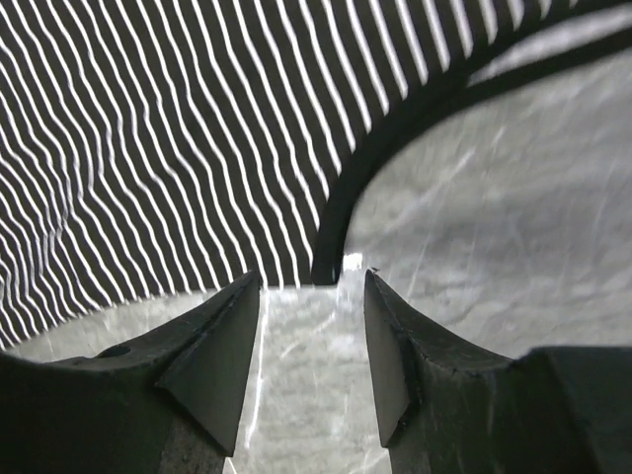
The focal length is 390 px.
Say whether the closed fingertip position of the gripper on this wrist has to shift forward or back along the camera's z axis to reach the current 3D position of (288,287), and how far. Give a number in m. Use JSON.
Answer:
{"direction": "forward", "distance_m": 0.062}

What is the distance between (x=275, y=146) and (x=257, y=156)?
11 mm

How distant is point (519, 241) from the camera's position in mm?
176

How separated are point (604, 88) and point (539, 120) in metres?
0.025

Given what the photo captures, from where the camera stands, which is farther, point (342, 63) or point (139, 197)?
point (139, 197)

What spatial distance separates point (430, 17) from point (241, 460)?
10.91 inches

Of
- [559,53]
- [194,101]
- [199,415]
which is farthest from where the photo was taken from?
[194,101]

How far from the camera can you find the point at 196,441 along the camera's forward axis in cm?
7.9

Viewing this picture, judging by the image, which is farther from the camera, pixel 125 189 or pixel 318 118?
pixel 125 189

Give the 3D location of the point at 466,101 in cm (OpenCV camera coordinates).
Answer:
(6.2, -5.8, 16.6)

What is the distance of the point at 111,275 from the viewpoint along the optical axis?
0.784 ft

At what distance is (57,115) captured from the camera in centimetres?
21.7

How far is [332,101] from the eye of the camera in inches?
7.06

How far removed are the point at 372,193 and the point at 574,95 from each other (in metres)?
0.092

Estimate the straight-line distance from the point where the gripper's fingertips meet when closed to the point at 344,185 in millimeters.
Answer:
60

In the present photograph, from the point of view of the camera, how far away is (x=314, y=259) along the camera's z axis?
203mm

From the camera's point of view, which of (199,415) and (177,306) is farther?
(177,306)

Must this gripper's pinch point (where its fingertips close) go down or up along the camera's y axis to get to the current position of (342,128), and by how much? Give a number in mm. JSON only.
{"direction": "up", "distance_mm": 68}

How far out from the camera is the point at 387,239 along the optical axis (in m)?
0.191

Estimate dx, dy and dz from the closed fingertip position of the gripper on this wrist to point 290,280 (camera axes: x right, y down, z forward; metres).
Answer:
(-0.012, 0.006, 0.061)

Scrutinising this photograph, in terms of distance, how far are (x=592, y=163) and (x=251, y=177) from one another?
155mm

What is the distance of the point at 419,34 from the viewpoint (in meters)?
0.163

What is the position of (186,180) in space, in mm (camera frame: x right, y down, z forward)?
(-74, -30, 208)

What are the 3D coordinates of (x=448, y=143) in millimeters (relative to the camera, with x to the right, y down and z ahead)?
(56, -41, 172)

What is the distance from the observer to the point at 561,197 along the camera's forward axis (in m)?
0.167

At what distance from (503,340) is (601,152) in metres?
0.096

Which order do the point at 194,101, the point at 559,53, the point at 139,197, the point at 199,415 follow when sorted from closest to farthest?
the point at 199,415
the point at 559,53
the point at 194,101
the point at 139,197
